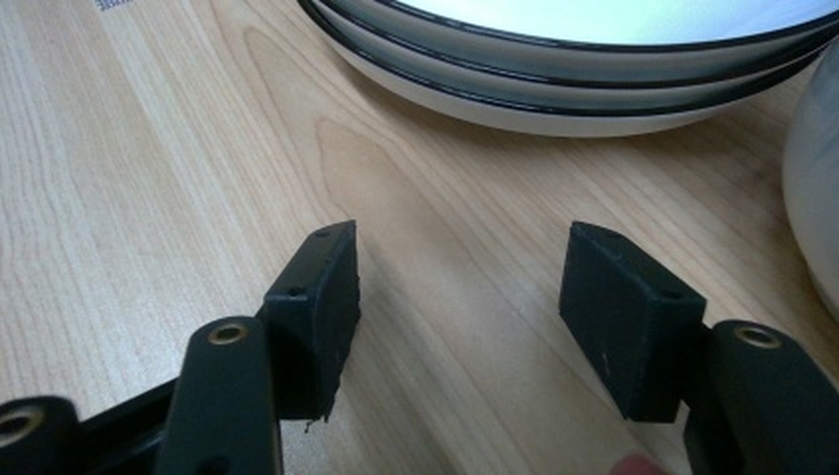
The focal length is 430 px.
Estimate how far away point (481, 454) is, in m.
0.09
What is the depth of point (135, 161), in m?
0.13
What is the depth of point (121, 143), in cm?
13.6
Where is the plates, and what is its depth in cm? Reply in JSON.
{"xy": [574, 68], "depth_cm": 9.0}
